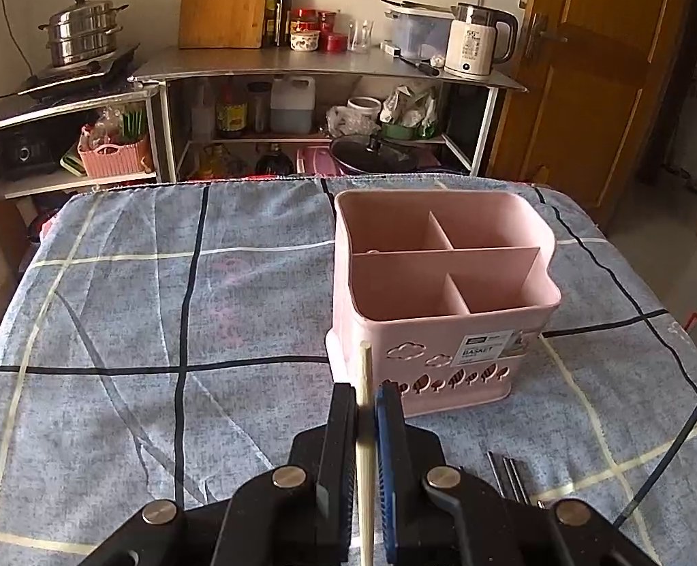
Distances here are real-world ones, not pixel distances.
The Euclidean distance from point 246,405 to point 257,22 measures 139.7 cm.
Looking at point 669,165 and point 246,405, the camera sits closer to point 246,405.
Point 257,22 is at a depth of 124.0 cm.
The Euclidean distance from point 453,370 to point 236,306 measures 20.4 cm.
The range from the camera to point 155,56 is 117.3 cm.
